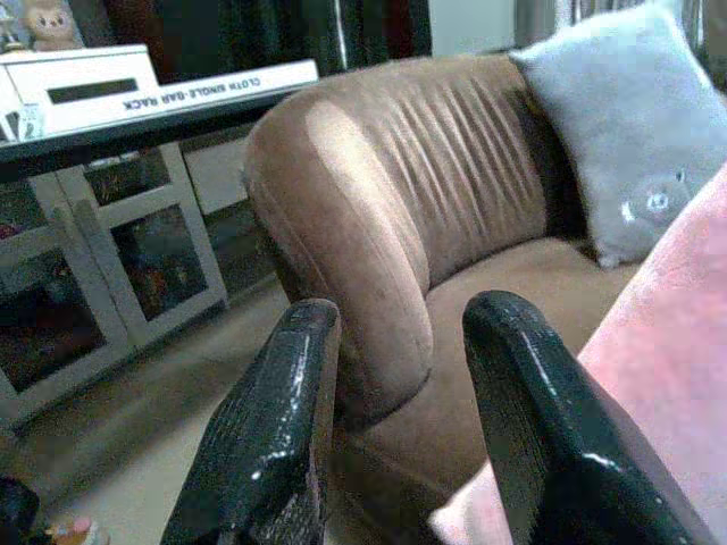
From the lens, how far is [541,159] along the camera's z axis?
849 millimetres

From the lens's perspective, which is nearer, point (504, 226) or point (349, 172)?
point (349, 172)

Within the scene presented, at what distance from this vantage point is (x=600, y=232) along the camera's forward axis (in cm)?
70.0

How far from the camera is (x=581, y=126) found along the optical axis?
0.73 meters

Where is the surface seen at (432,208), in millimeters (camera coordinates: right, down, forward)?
(104, -98, 747)

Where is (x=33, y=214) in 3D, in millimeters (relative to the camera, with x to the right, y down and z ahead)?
(-819, -134, 1119)

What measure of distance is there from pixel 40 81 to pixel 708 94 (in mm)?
1388

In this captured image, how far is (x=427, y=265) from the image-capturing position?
74.4 cm

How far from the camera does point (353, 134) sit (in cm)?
65.9

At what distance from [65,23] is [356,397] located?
4.008 ft

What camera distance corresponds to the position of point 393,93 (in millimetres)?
772

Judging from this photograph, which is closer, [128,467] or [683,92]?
[683,92]

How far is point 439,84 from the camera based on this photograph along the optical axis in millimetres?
821

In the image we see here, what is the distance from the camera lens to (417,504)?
489 millimetres

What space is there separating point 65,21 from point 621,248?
1.35 meters

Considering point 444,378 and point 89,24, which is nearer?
point 444,378

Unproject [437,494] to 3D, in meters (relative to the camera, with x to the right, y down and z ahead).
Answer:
(0.071, 0.228, 0.463)

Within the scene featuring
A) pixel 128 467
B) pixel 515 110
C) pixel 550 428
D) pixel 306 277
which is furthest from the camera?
pixel 128 467

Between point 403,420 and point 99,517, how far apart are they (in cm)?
74.7

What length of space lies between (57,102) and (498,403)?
140.6 centimetres

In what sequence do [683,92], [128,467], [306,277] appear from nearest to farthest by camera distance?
1. [306,277]
2. [683,92]
3. [128,467]

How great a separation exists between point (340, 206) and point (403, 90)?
383 millimetres

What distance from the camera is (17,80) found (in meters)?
1.08
